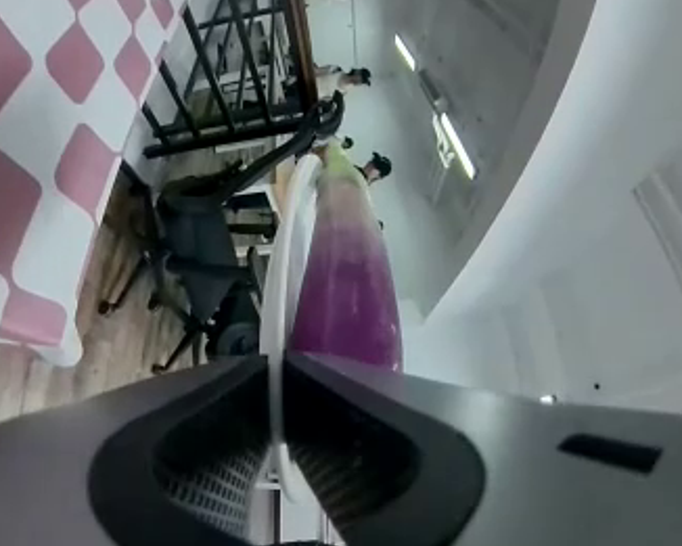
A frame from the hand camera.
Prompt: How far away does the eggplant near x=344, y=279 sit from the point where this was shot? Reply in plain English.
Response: From the lens, the eggplant near x=344, y=279 is about 0.13 m away.

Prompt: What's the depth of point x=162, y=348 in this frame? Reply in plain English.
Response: The camera depth at point x=162, y=348 is 1.50 m.

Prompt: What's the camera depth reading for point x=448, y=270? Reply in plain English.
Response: The range from the camera to point x=448, y=270 is 3.22 m.

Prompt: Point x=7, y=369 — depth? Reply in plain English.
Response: Point x=7, y=369 sits 0.61 m from the camera.

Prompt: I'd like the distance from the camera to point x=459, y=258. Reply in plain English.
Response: Point x=459, y=258 appears at a camera distance of 2.90 m.

